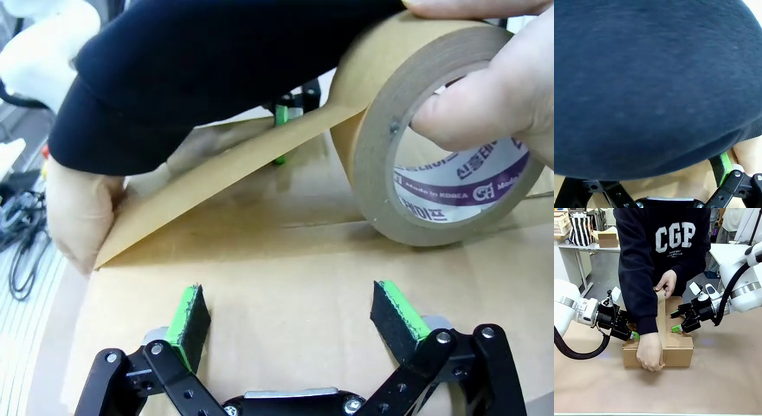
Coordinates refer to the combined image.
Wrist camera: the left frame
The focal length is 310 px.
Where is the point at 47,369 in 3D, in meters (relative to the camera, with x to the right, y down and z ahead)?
(-0.243, 0.164, 0.243)

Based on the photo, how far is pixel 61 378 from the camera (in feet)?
0.78

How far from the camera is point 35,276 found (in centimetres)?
50.4

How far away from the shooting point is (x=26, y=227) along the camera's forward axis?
22.99 inches

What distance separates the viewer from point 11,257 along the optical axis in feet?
1.80

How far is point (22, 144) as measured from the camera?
712 millimetres

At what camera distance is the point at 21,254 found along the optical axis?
0.55 metres

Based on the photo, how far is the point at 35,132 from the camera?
2422mm

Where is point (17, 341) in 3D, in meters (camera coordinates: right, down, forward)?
(-0.488, 0.238, 0.411)

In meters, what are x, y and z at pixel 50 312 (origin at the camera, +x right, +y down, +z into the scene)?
(-0.264, 0.114, 0.289)

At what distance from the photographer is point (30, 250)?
0.56 metres

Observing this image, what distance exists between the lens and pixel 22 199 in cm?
60.8
